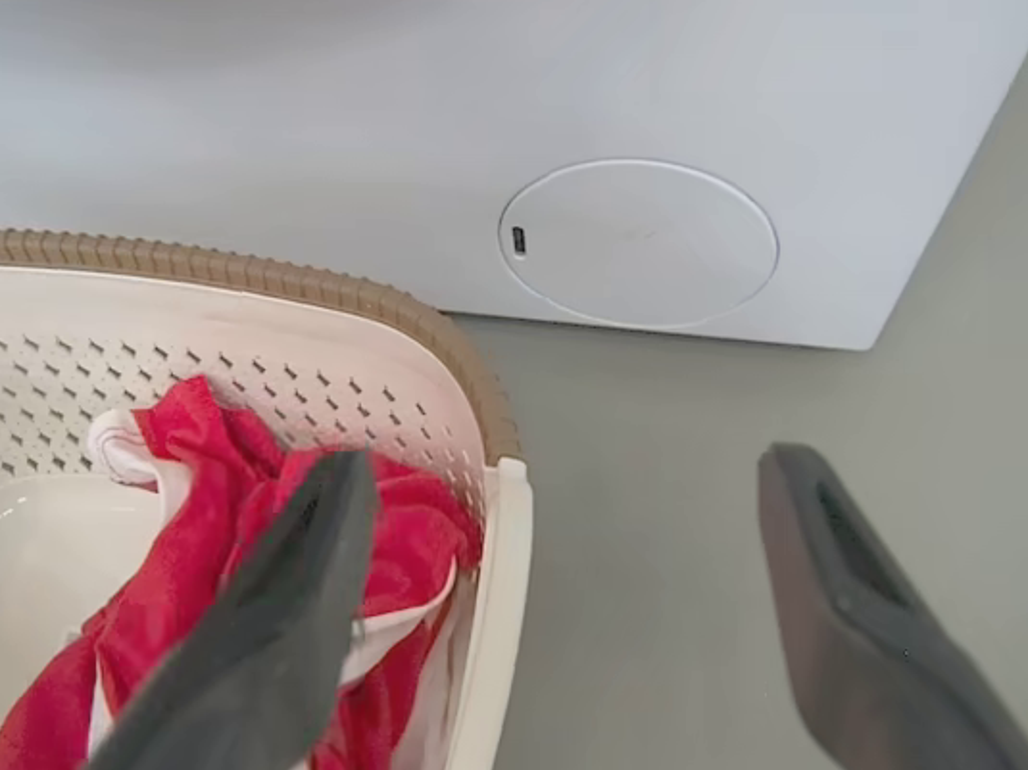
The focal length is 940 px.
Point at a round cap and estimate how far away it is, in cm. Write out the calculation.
Pixel: (636, 242)
Opposite edges: (498, 244), (777, 244)
Size in pixels = 777 − 498 = 279 px
True size ≈ 10.4 cm
Depth = focal length × true size / size in pixels = 940 × 10.4 / 279 = 35.0 cm
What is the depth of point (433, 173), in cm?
33.3
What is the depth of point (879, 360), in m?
0.428
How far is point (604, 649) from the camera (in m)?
0.371
